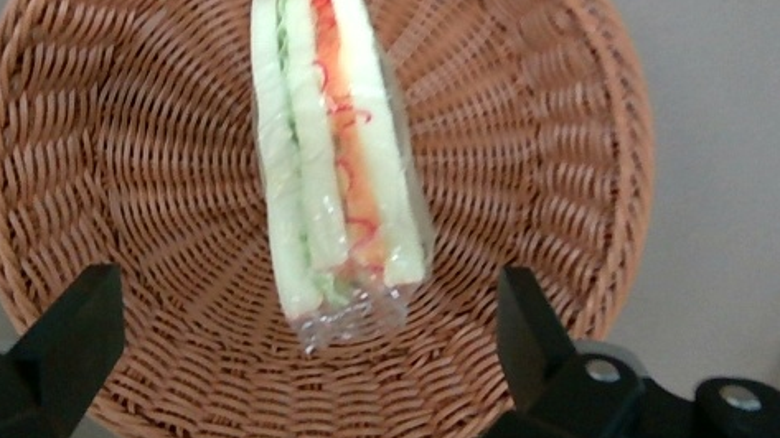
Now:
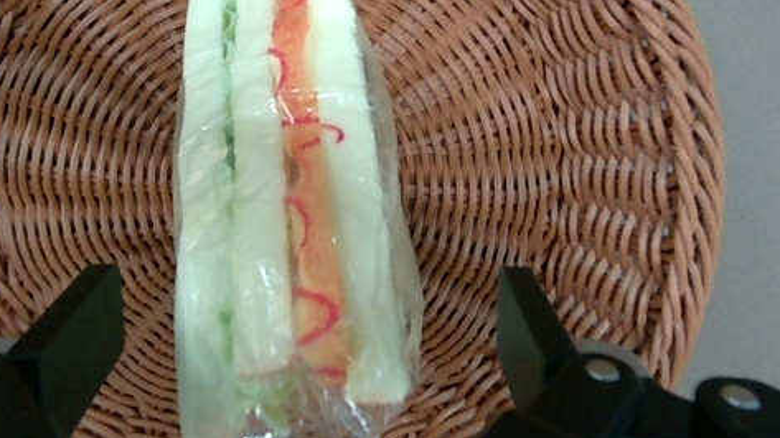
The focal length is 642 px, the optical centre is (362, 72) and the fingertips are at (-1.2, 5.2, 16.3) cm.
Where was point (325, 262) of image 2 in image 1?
[364, 198]
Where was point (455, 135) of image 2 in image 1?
[453, 116]
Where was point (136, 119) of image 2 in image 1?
[211, 119]
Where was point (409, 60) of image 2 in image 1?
[414, 61]
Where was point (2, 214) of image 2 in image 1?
[112, 198]
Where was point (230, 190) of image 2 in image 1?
[297, 158]
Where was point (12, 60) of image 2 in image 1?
[114, 80]
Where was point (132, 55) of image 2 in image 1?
[205, 71]
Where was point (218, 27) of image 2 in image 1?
[275, 47]
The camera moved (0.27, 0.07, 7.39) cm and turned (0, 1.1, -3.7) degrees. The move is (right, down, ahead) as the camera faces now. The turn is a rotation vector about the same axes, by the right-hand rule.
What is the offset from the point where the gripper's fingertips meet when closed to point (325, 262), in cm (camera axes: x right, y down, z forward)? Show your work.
Match in image 1: (364, 198)
Lens distortion: small
Without the rotation = (364, 198) rotated by (0, -1.1, 3.7) degrees = (344, 197)
Parallax in y = 197 - 262 = -65 px
Pixels from centre = 197 - 72 = 125 px
Depth = (focal length * move down - pixels from centre * move ahead) / parallax = (642 * 0.07 - 125 * 7.39) / (-65) = (44.94 - 923.75) / (-65) = -878.81 / (-65) = 13.5 cm
Right of the camera = (x - centre x) * depth / focal length = (325 - 362) * 13.5 / 642 = -0.8 cm
Down from the camera = (y - centre y) * depth / focal length = (262 - 72) * 13.5 / 642 = 4.0 cm
From the fingertips = (right, down, depth) - fingertips = (-0.8, 4.0, 13.5) - (-1.2, 5.2, 16.3) = (0.4, -1.2, -2.8) cm
Between the fingers? maybe
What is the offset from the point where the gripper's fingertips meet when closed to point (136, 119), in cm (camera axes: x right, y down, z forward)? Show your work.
Match in image 1: (211, 119)
Lens distortion: small
Without the rotation = (211, 119) rotated by (0, -1.1, 3.7) degrees = (195, 109)
Parallax in x = 195 - 136 = 59 px
Pixels from centre = 195 - 362 = -167 px
Depth = (focal length * move right - pixels from centre * move ahead) / parallax = (642 * 0.27 - (-167) * 7.39) / 59 = (173.34 - (-1234.13)) / 59 = 1407.47 / 59 = 23.9 cm
Right of the camera = (x - centre x) * depth / focal length = (136 - 362) * 23.9 / 642 = -8.4 cm
Down from the camera = (y - centre y) * depth / focal length = (119 - 72) * 23.9 / 642 = 1.7 cm
From the fingertips = (right, down, depth) - fingertips = (-8.4, 1.7, 23.9) - (-1.2, 5.2, 16.3) = (-7.2, -3.5, 7.6) cm
Between the fingers? no
